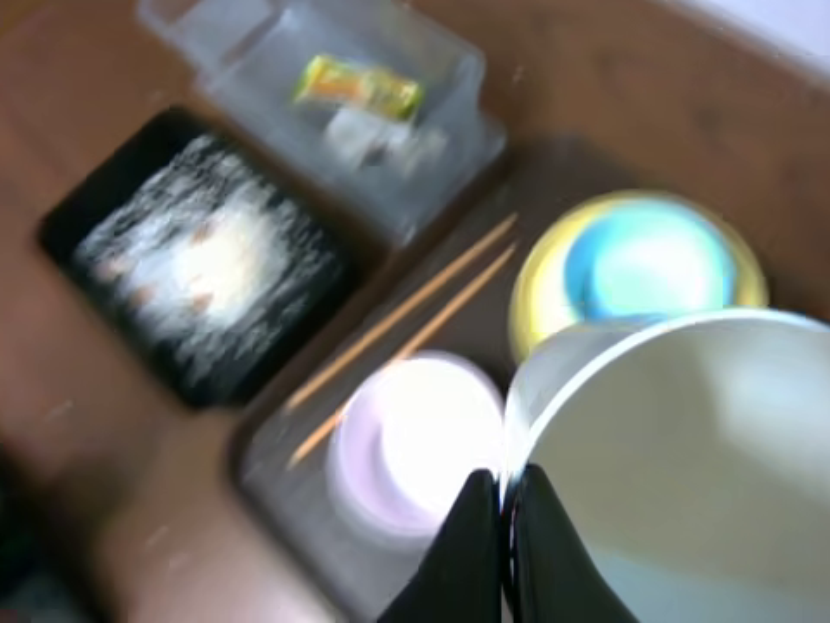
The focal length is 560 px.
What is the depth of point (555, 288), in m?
0.45
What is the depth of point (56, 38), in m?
0.65
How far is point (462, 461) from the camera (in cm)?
41.5
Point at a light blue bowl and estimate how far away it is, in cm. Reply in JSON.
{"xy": [649, 269], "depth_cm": 44.6}
